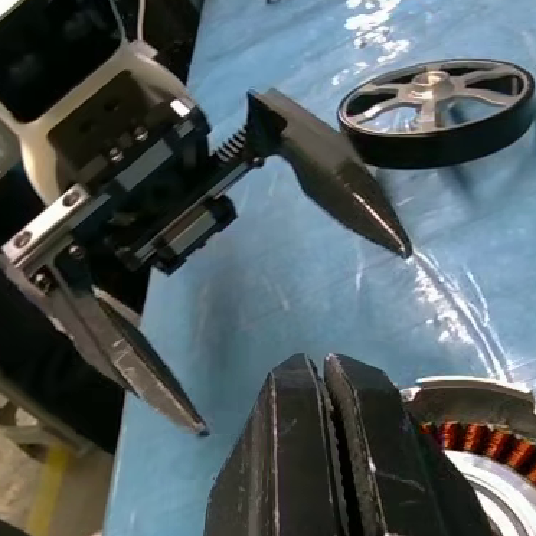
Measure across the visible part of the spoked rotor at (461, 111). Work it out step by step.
Actual span ≈ 7.7 cm
Endpoints: (339, 125), (528, 104)
Span in the image = √((528 − 339)² + (125 − 104)²) = 190 px
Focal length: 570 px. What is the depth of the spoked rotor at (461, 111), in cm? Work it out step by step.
Depth = focal length × actual span ÷ span in the image = 570 × 7.7 ÷ 190 = 23.1 cm
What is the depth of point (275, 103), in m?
0.201
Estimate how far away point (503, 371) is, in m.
0.174
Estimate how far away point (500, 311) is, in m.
0.188
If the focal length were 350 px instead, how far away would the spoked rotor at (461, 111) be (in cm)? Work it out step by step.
Depth = focal length × actual span ÷ span in the image = 350 × 7.7 ÷ 190 = 14.2 cm
